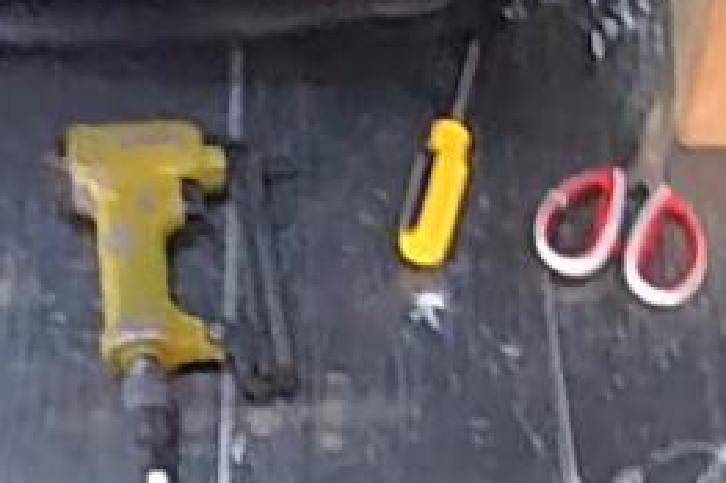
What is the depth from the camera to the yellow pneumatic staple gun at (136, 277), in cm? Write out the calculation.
Edges: (98, 123), (172, 481)
Real span across the line of sight ≈ 22.2 cm
Span in pixels = sqrt((172 - 98)^2 + (481 - 123)^2) = 366 px
Focal length ≈ 1560 px
Depth = focal length * real span / span in pixels = 1560 * 22.2 / 366 = 94.6 cm
